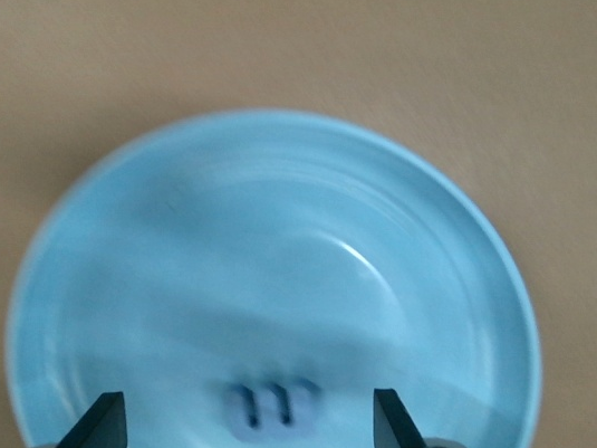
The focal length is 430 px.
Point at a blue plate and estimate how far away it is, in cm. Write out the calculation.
Pixel: (454, 289)
Opposite edges: (10, 312), (532, 312)
Size in pixels = 532 - 10 = 522 px
Real size: about 18.9 cm
Depth = focal length * real size / size in pixels = 430 * 18.9 / 522 = 15.6 cm
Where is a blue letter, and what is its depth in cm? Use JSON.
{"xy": [273, 404], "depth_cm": 18.0}
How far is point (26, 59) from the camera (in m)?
0.168
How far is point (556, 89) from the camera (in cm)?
15.7
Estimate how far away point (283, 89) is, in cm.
16.4
